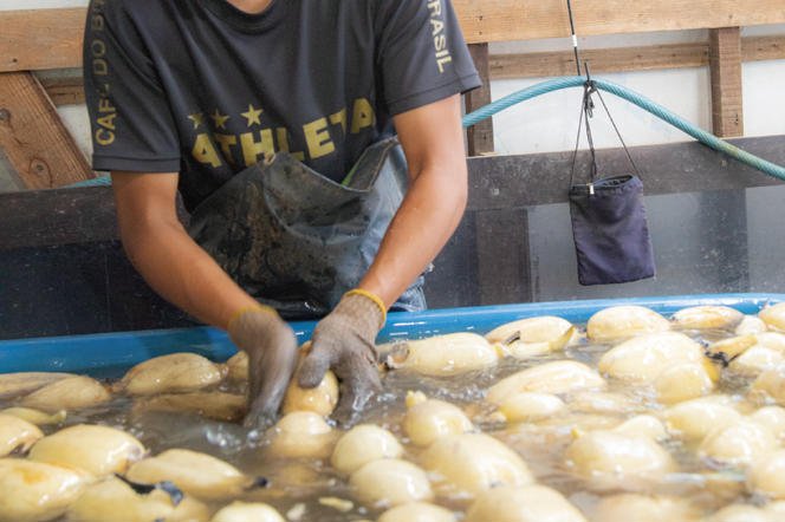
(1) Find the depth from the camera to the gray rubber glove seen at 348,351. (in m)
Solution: 1.53
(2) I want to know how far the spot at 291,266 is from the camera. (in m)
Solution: 1.91
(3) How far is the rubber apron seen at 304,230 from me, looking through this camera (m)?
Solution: 1.90
